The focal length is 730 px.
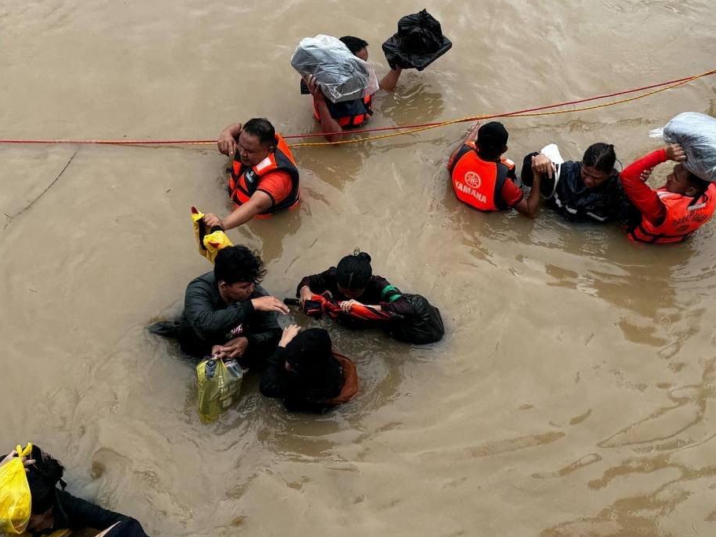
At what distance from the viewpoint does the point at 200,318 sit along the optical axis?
13.4ft

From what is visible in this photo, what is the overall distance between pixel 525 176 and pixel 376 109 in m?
1.55

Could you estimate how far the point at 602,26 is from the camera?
6.96 meters

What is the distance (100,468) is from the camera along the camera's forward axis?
13.2 feet

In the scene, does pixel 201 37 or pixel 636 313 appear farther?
pixel 201 37

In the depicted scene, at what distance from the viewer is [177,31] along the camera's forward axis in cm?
677

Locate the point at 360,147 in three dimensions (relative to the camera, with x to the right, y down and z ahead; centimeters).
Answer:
(2, -98, 588)

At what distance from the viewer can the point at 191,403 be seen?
4.27m

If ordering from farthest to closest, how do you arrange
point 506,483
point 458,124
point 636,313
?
point 458,124, point 636,313, point 506,483

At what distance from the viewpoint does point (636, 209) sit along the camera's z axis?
4.97 m

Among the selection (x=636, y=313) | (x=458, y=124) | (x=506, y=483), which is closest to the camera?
(x=506, y=483)

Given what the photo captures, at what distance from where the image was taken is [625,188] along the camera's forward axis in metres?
4.83

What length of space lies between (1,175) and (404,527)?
12.8 ft

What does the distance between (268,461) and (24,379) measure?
155 centimetres

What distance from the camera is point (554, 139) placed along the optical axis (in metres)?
5.95

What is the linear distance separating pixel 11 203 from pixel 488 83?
13.2 ft

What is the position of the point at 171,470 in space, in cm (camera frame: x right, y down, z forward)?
(-99, 107, 402)

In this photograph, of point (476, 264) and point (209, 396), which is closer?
point (209, 396)

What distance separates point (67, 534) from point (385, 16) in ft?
17.6

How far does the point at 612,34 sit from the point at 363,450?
4.95 meters

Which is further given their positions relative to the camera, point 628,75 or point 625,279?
point 628,75

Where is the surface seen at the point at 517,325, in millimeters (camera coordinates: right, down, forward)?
(1018, 361, 4632)

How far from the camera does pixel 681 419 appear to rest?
4.15 m
